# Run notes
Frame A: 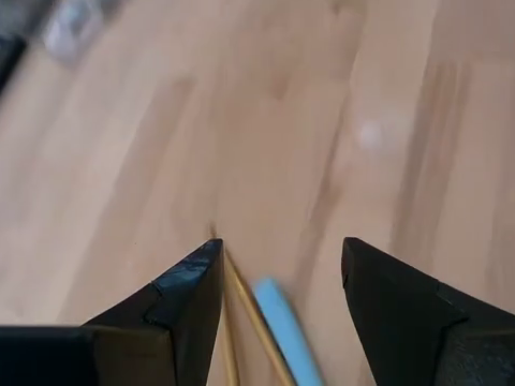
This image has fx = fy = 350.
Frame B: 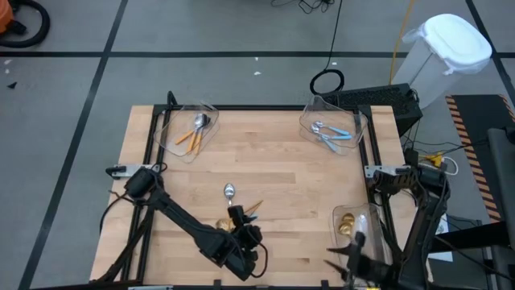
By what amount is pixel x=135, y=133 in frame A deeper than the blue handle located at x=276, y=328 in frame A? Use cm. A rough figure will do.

The gap is 13 cm.

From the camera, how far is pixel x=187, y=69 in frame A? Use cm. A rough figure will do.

33 cm, roughly.

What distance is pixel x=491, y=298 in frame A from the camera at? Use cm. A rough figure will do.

16 cm or so.

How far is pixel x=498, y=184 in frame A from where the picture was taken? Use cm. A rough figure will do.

Looks like 18 cm.

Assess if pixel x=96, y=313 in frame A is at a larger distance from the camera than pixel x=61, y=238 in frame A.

no

